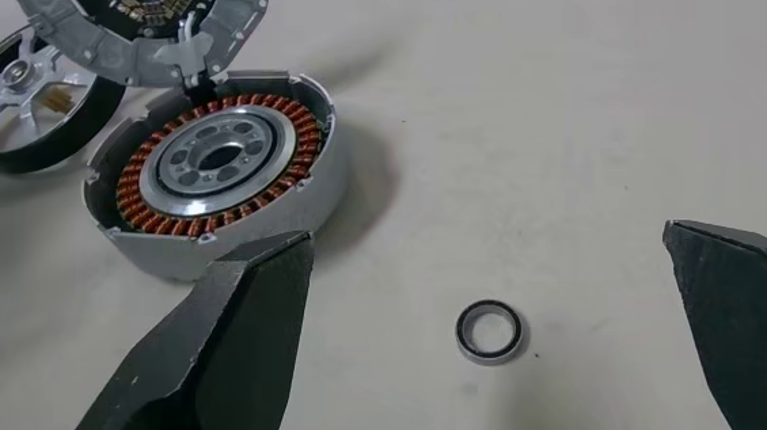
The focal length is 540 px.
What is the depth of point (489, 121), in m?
0.237
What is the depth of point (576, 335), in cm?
16.0
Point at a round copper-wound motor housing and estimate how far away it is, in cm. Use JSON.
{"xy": [160, 200], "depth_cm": 19.4}
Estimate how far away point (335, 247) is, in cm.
19.8
